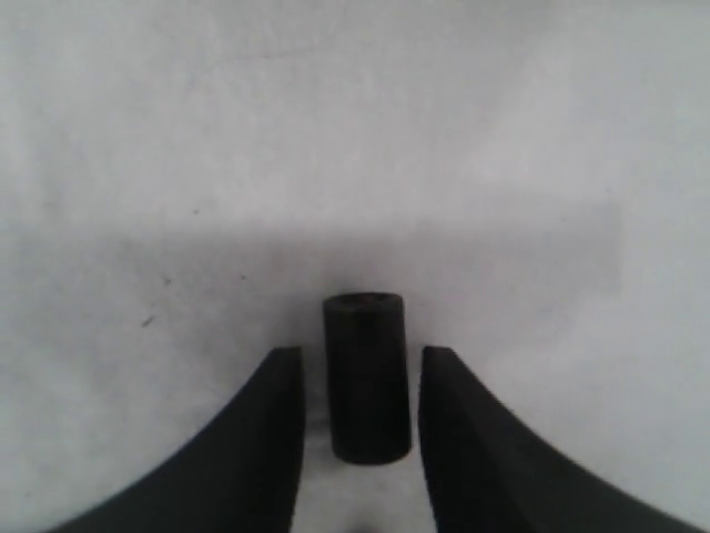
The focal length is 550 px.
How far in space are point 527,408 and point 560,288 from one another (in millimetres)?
31

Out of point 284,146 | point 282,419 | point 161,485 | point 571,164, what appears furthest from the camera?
point 571,164

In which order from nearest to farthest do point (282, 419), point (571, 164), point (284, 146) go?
point (282, 419) < point (284, 146) < point (571, 164)

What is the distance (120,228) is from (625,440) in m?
0.133

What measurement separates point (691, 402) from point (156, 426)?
0.452 ft

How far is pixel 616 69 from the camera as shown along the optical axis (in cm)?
14.0

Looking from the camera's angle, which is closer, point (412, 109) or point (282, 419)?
point (282, 419)

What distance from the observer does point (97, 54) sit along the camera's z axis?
0.102 meters

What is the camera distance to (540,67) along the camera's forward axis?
0.434 feet

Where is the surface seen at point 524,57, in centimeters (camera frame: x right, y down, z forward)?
(4.0, -4.4, 13.1)

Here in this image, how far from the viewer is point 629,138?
14.2 centimetres

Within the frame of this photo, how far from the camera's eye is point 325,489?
0.391 ft

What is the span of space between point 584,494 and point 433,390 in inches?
1.52

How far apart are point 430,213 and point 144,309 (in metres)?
0.064

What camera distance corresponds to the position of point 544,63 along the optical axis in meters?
0.133

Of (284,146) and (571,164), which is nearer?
(284,146)

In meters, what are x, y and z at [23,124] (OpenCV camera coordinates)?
(-0.059, -0.021, 0.099)

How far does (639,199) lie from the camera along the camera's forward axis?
143mm

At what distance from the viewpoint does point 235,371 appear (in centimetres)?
11.3

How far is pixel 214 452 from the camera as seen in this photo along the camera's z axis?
77 millimetres

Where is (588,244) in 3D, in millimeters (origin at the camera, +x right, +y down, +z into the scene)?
(59, 1, 139)

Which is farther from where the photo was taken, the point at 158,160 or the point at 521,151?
the point at 521,151

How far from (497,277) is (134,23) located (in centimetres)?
9.4
